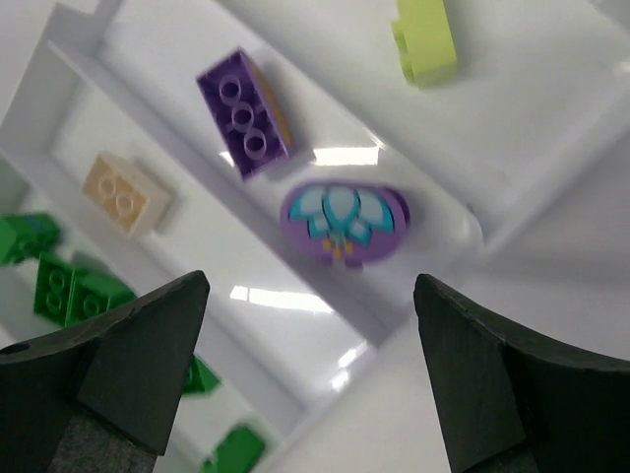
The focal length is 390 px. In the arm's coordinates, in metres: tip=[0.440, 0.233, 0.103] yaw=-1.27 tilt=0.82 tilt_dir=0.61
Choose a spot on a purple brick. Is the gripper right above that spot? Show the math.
Purple brick: at (252, 125)
Where the gripper would land: (341, 263)
Offset right in the picture ~ -0.051 m
Offset up in the picture ~ 0.070 m
Picture right, in the arm's axes = (cos(yaw), sin(yaw)) = (cos(-1.27), sin(-1.27)) = (0.296, -0.955)
Picture up, in the arm's axes = (-sin(yaw), cos(yaw)) = (0.955, 0.296)
Move = offset right * picture right + offset up * picture up = -0.051 * (0.296, -0.955) + 0.070 * (0.955, 0.296) = (0.052, 0.069) m
Target = tip + move = (0.440, 0.233) + (0.052, 0.069) = (0.492, 0.302) m
Length of the move = sqrt(0.052**2 + 0.069**2) = 0.086 m
Lined up (within 0.02 m)? 0.086 >= 0.02, so no
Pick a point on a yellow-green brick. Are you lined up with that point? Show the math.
Yellow-green brick: at (420, 30)
Where the gripper would land: (341, 263)
Offset right in the picture ~ 0.036 m
Offset up in the picture ~ 0.106 m
Picture right, in the arm's axes = (cos(yaw), sin(yaw)) = (cos(-1.27), sin(-1.27)) = (0.296, -0.955)
Picture up, in the arm's axes = (-sin(yaw), cos(yaw)) = (0.955, 0.296)
Move = offset right * picture right + offset up * picture up = 0.036 * (0.296, -0.955) + 0.106 * (0.955, 0.296) = (0.112, -0.003) m
Target = tip + move = (0.440, 0.233) + (0.112, -0.003) = (0.552, 0.230) m
Length of the move = sqrt(0.112**2 + (-0.003)**2) = 0.112 m
Lined up (within 0.02 m)? 0.112 >= 0.02, so no
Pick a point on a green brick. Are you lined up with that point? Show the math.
Green brick: at (27, 234)
Where the gripper would land: (341, 263)
Offset right in the picture ~ -0.223 m
Offset up in the picture ~ 0.007 m
Picture right, in the arm's axes = (cos(yaw), sin(yaw)) = (cos(-1.27), sin(-1.27)) = (0.296, -0.955)
Picture up, in the arm's axes = (-sin(yaw), cos(yaw)) = (0.955, 0.296)
Move = offset right * picture right + offset up * picture up = -0.223 * (0.296, -0.955) + 0.007 * (0.955, 0.296) = (-0.059, 0.215) m
Target = tip + move = (0.440, 0.233) + (-0.059, 0.215) = (0.381, 0.448) m
Length of the move = sqrt((-0.059)**2 + 0.215**2) = 0.223 m
Lined up (within 0.02 m)? 0.223 >= 0.02, so no
